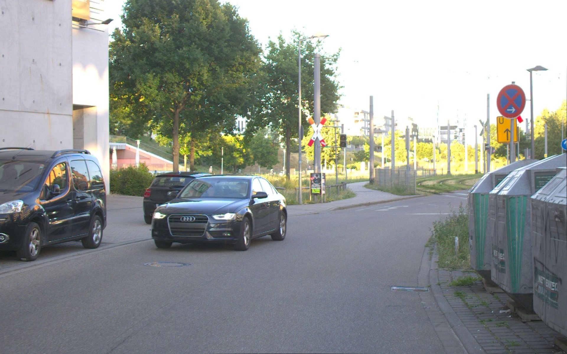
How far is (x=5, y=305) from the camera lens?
11.0 m

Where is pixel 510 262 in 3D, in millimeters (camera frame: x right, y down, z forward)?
(2336, 907, 10335)

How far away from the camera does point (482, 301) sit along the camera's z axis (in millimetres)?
11747

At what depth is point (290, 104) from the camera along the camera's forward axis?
205 feet

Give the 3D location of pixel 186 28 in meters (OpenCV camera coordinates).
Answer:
(-4.61, -6.98, 48.98)

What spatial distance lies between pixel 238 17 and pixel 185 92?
501 centimetres

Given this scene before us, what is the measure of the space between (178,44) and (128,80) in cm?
344

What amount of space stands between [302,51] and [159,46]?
17382 mm

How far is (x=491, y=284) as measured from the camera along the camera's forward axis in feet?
44.0

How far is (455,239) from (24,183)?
7690mm

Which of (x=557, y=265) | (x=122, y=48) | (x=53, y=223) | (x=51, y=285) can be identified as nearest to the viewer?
(x=557, y=265)

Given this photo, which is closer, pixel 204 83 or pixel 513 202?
pixel 513 202

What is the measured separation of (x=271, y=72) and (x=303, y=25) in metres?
14.6

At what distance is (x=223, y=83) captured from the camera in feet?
163

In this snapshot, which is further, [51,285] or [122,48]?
[122,48]

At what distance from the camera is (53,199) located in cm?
1668

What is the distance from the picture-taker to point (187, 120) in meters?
51.7

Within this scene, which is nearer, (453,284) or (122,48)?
(453,284)

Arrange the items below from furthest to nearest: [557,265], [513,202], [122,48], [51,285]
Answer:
[122,48]
[51,285]
[513,202]
[557,265]

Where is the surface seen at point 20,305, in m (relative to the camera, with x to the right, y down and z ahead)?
(-2.85, 1.43, 11.02)

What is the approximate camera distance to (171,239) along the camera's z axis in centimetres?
1945

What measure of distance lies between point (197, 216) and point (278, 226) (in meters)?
2.41

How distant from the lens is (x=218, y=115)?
52.3m
